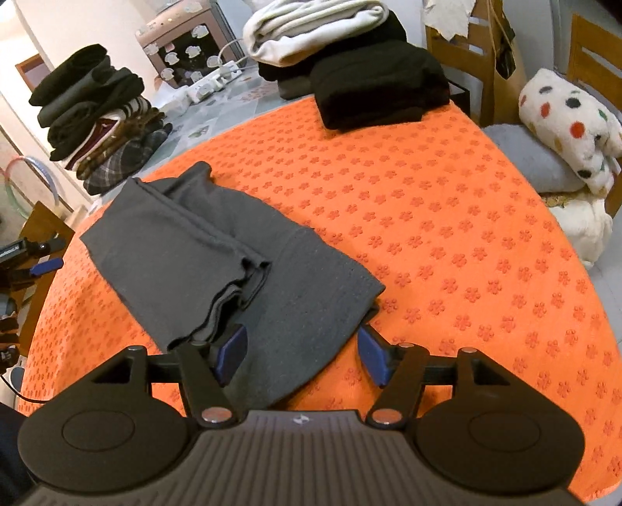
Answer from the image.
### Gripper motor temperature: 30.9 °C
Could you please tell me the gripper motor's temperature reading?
The gripper motor temperature reads 30.9 °C.

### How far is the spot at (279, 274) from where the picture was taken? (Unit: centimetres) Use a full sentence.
The estimated depth of the spot at (279, 274) from the camera is 20.8 cm.

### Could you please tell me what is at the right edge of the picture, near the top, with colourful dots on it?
A white spotted fabric bundle

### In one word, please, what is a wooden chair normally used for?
Sitting

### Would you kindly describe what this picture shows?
A black two-fingered gripper with blue pads is held over a dark grey folded garment on an orange patterned table cover, with stacks of folded clothes behind it.

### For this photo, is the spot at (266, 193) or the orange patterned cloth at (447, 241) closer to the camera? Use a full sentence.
Depth-wise, of the spot at (266, 193) and the orange patterned cloth at (447, 241), the nearer is the orange patterned cloth at (447, 241).

